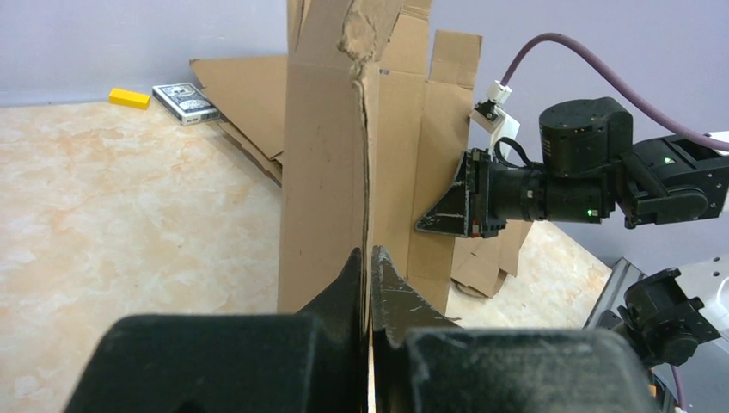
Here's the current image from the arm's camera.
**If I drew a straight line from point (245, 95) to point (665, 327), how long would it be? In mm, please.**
Around 682 mm

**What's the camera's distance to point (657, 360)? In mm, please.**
Around 451 mm

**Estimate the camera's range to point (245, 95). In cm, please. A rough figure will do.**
Around 63 cm

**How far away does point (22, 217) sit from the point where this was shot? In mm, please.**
Around 380 mm

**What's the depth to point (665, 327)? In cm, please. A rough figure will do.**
Around 44 cm

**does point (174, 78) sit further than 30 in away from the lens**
No

